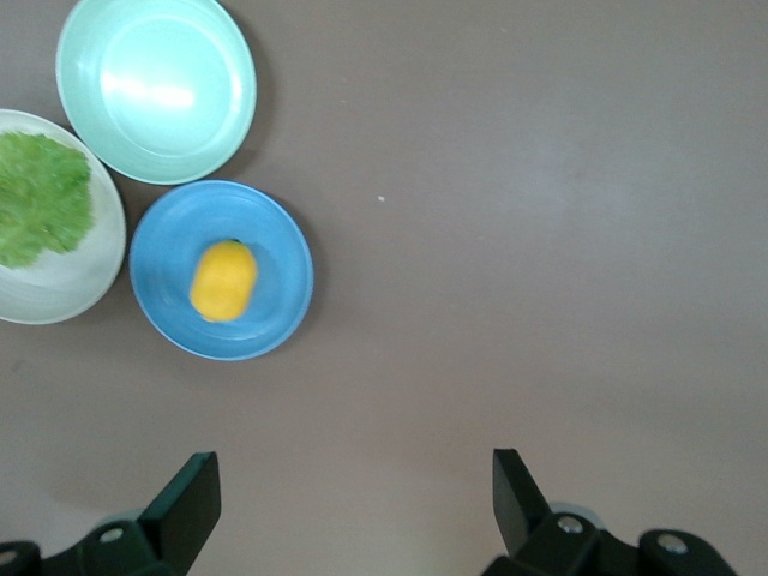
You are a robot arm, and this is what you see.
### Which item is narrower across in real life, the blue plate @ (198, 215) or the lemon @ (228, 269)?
lemon

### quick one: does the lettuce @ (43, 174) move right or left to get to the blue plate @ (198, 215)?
right

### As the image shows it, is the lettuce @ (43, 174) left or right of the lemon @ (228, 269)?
left

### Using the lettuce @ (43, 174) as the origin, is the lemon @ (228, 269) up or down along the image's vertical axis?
down

